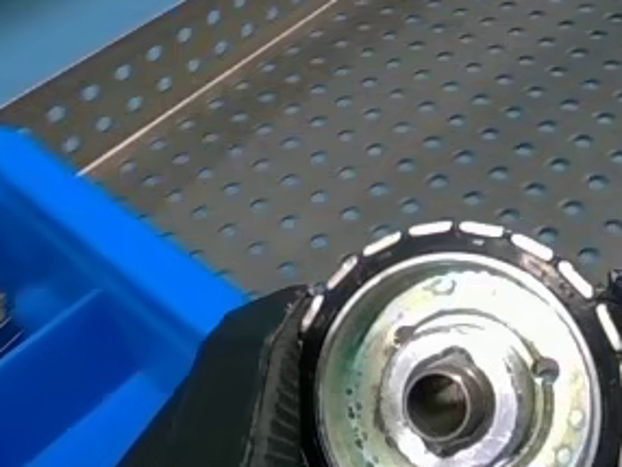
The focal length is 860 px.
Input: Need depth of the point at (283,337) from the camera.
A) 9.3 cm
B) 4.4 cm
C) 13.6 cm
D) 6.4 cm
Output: A) 9.3 cm
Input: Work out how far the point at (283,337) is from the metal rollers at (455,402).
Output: 2.0 cm
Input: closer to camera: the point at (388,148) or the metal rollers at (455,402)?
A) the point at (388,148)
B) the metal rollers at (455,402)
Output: B) the metal rollers at (455,402)
